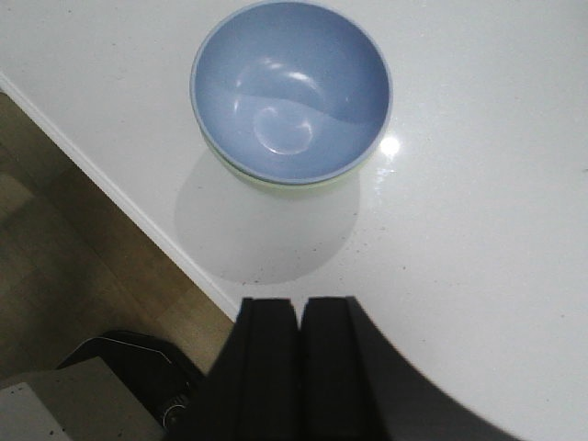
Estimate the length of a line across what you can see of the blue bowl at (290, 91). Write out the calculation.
True size ~ 13.7 cm
Opposite edges: (190, 92), (390, 92)
Size in the image = 390 - 190 = 200 px
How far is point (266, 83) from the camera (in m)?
0.36
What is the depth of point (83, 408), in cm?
71.3
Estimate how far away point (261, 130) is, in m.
0.36
